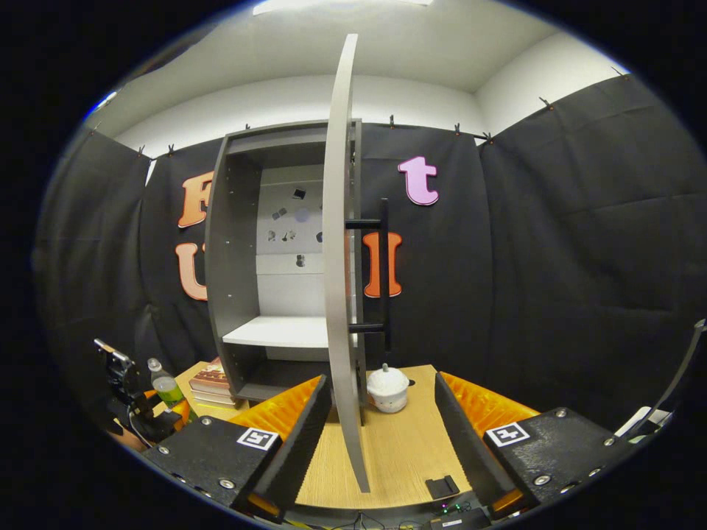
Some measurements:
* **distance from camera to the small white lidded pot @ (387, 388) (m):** 0.594
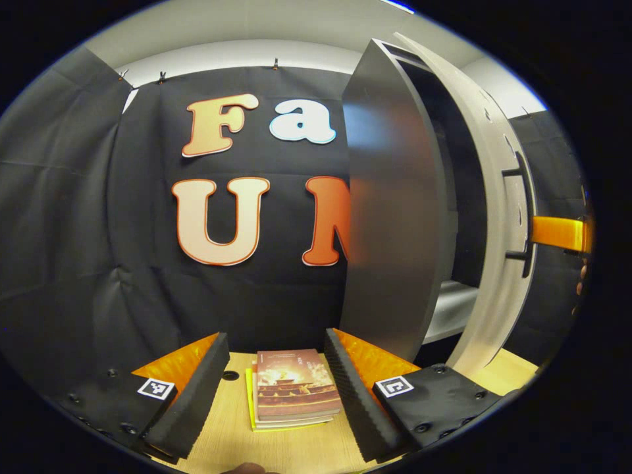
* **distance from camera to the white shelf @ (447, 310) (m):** 0.331
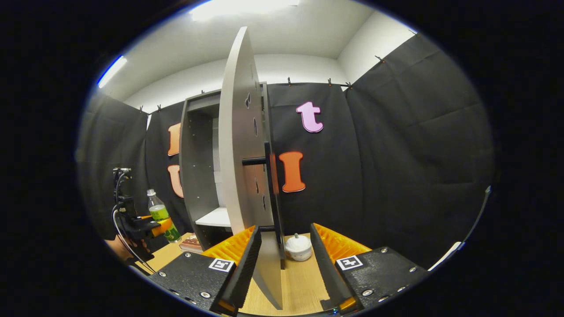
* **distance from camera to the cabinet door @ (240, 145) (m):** 0.164
